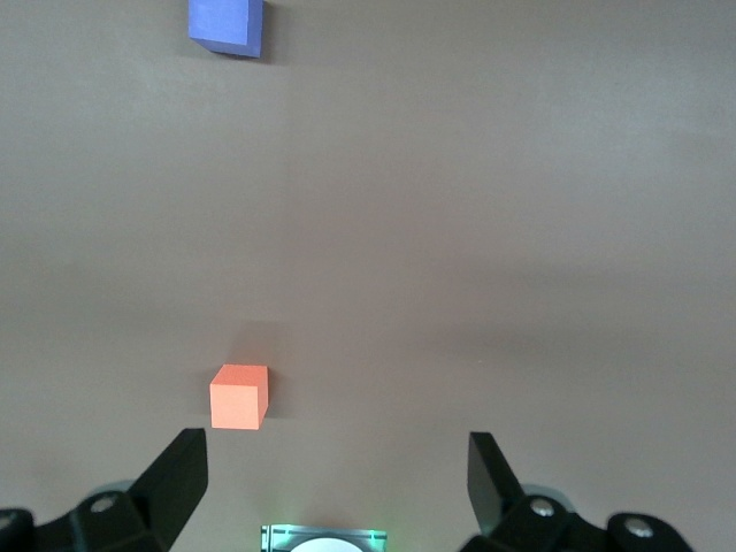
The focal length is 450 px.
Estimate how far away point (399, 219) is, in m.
0.56
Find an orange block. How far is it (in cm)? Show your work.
Pixel: (238, 388)
Opposite edges: (238, 365), (238, 428)
Size in the image = 428 - 365 = 63 px
Physical size ≈ 8.2 cm
Depth = focal length * physical size / size in the image = 450 * 8.2 / 63 = 58.6 cm
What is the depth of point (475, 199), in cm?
55.5
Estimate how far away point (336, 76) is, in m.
0.52
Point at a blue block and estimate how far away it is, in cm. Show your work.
Pixel: (225, 25)
Opposite edges: (189, 28), (261, 28)
Size in the image = 261 - 189 = 72 px
Physical size ≈ 7.6 cm
Depth = focal length * physical size / size in the image = 450 * 7.6 / 72 = 47.5 cm
